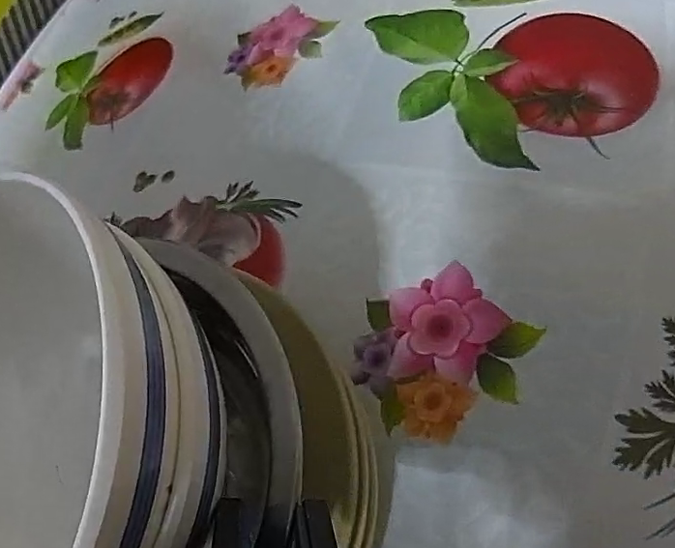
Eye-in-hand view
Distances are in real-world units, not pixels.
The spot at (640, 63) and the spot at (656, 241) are 0.077 meters apart.
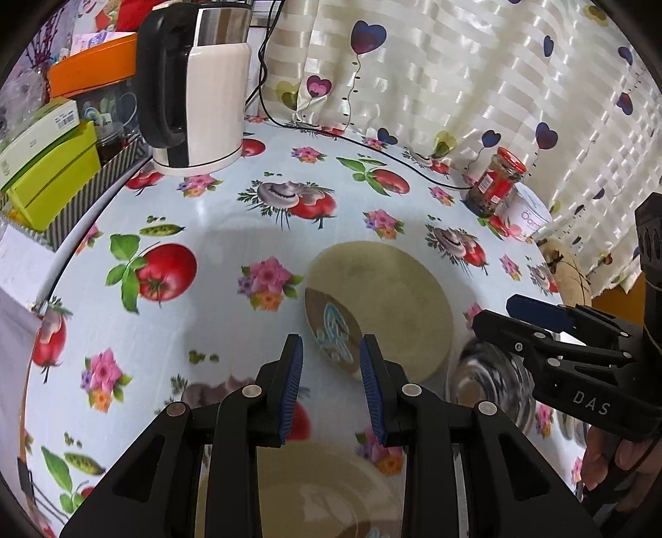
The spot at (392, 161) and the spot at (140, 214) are 0.423 meters apart.
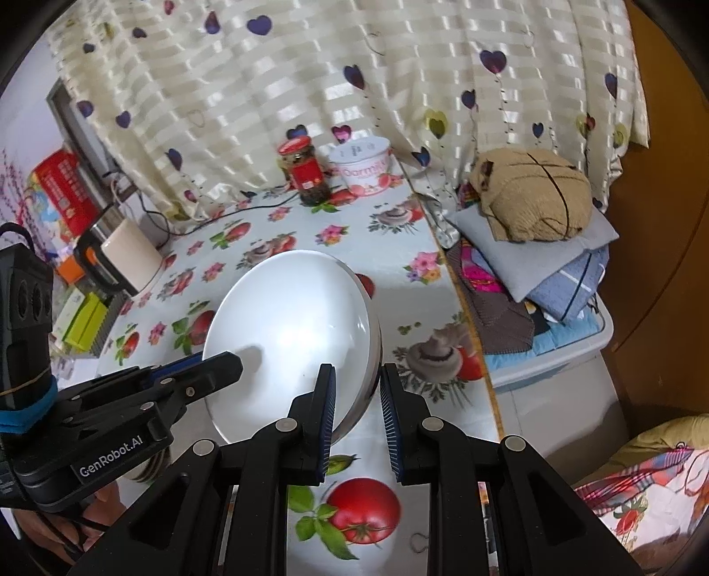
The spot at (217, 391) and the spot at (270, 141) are 0.573 meters apart.
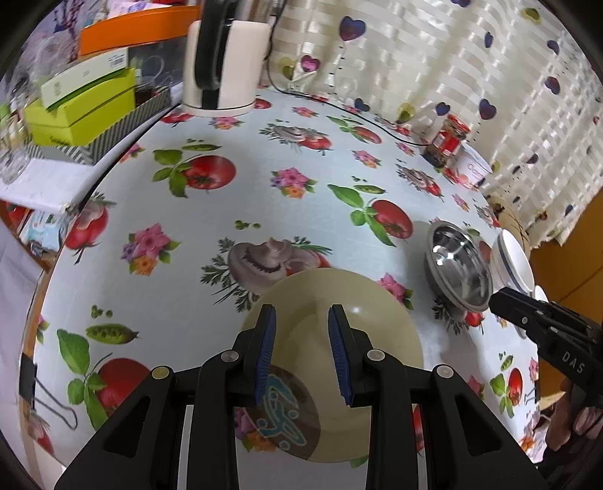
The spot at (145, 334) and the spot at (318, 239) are 0.187 meters apart.
